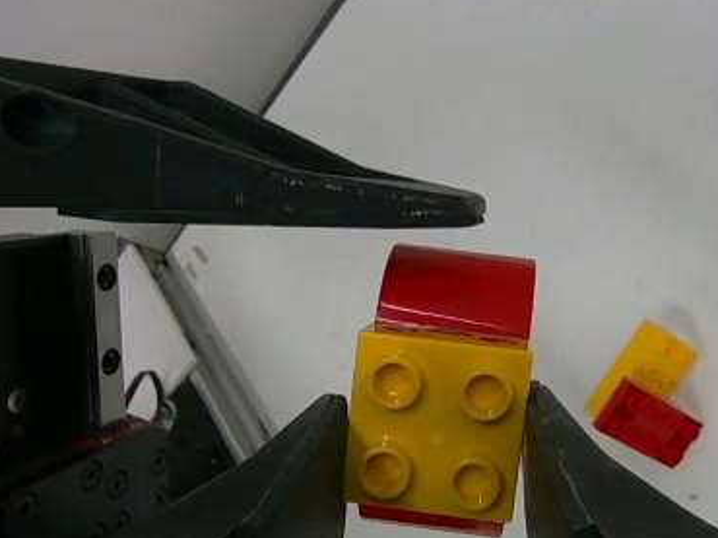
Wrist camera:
Of the yellow lego brick seen at <435, 416> and the red lego seen at <639, 418>, the one in front from the camera's view is the yellow lego brick.
The estimated width of the red lego seen at <639, 418> is 3 centimeters.
From the red lego seen at <639, 418> to the yellow lego brick seen at <435, 416> it is 30 centimeters.
